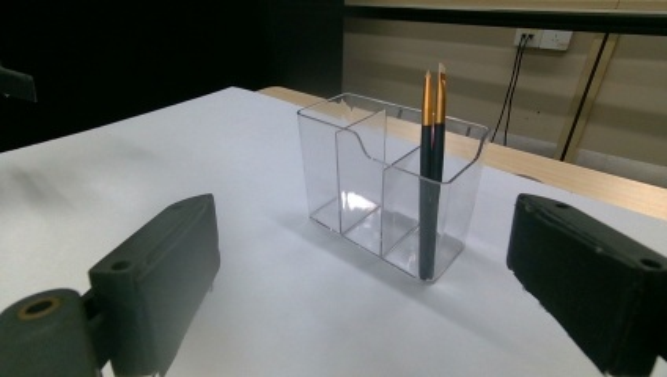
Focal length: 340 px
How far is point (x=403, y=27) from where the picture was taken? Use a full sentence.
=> The distance from the camera to point (x=403, y=27) is 154 cm.
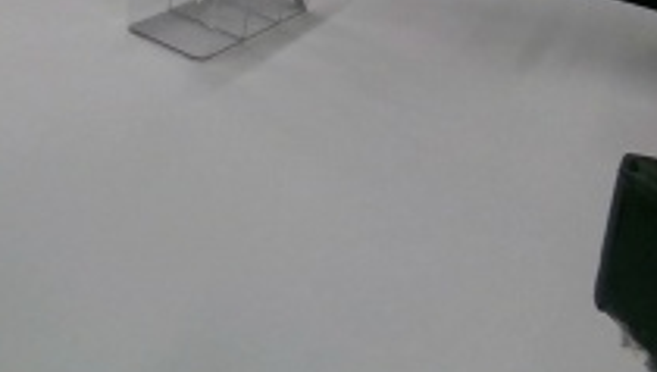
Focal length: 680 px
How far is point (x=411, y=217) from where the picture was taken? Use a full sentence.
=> The distance from the camera to point (x=411, y=217) is 30 cm.
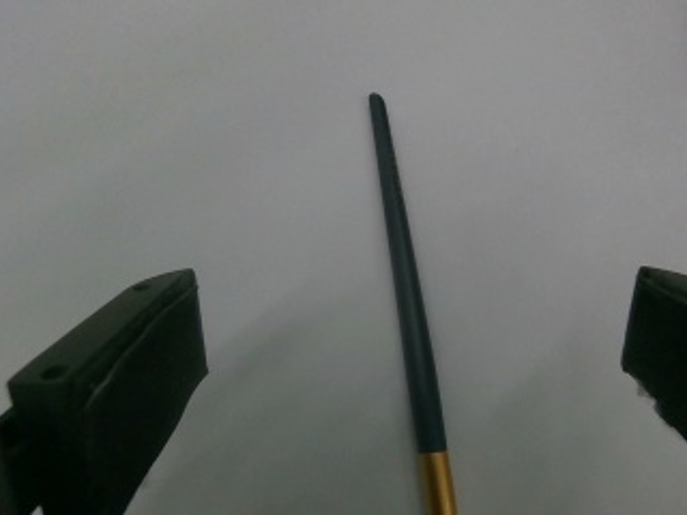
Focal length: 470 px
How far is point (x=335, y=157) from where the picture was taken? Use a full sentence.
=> The distance from the camera to point (x=335, y=157) is 15 cm.
